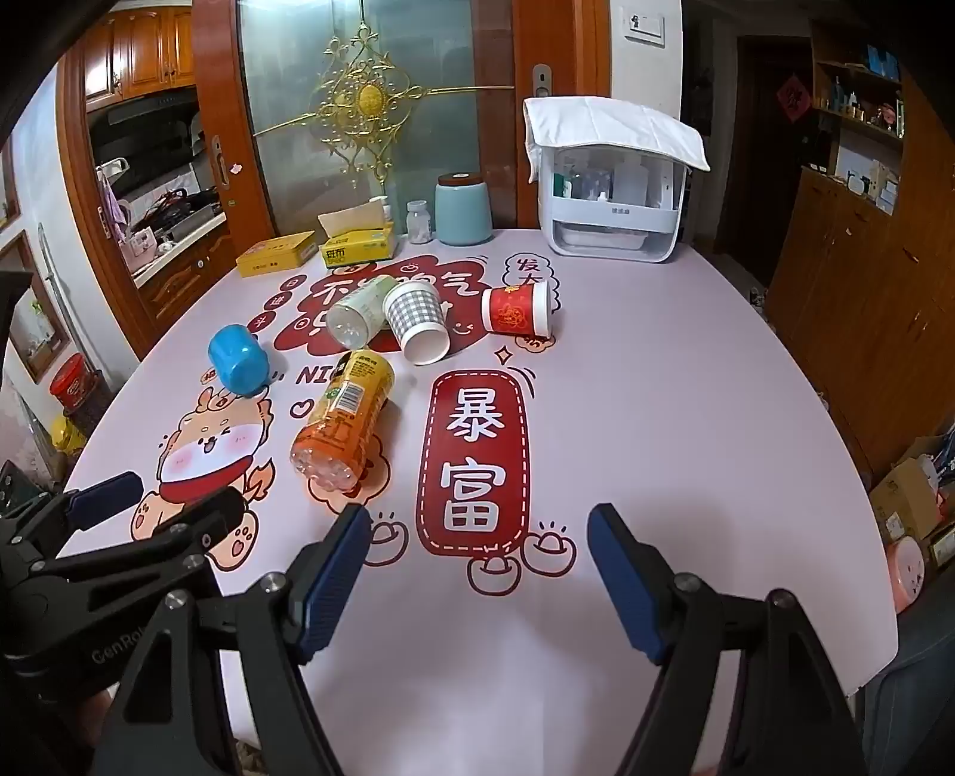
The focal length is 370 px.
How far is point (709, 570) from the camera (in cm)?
23.2
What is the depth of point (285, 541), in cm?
26.7
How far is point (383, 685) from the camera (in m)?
0.19
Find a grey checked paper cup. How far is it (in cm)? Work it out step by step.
Position in the image: (412, 305)
Edges: (391, 329), (443, 315)
Apparent size = √((443 - 391)² + (329 - 315)²) = 54 px
Actual size ≈ 6.0 cm
Distance = focal length · actual size / apparent size = 370 · 6.0 / 54 = 41.1 cm
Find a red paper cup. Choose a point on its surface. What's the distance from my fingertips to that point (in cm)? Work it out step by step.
Where the fingertips would meet: pixel (481, 511), depth ≈ 12.9 cm
Red paper cup: pixel (518, 311), depth ≈ 39.9 cm
Forward = object depth - fingertip depth = 39.9 - 12.9 = 27.0 cm
Right of the fingertips ≈ 4.4 cm
Down from the fingertips ≈ -14.9 cm
Straight-line distance = √(forward² + right² + down²) = √(27.0² + 4.4² + (-14.9)²) = 31.2 cm
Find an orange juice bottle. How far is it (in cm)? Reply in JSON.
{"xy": [329, 448], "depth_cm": 26.2}
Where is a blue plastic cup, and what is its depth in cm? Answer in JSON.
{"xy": [240, 362], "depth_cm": 36.0}
